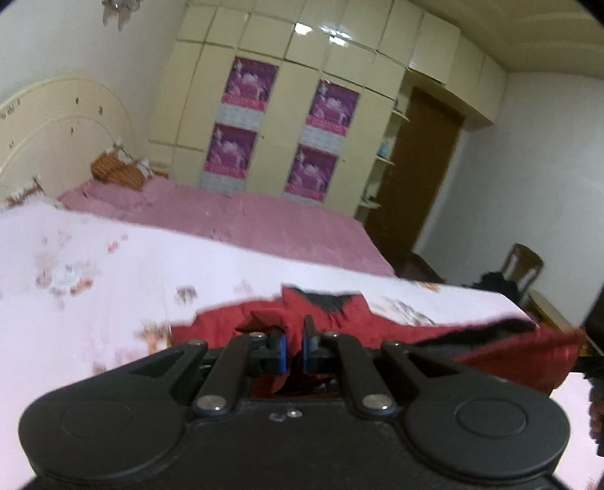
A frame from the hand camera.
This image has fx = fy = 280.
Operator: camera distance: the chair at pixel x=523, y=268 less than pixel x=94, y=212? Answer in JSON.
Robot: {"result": false}
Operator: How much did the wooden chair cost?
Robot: The photo doesn't show the chair's price, so I can't tell.
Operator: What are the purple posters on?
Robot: The purple posters are on the cream cupboard doors.
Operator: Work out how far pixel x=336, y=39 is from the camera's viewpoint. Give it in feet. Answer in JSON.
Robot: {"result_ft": 6.1}
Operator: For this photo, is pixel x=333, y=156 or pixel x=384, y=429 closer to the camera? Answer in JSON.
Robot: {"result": "pixel x=384, y=429"}
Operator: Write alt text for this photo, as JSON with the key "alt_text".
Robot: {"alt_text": "A black gripper over a white patterned surface with a red garment on it, in a bedroom with tall cream cupboards."}
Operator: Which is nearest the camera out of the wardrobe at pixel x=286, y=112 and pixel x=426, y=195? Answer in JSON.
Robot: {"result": "wardrobe at pixel x=286, y=112"}
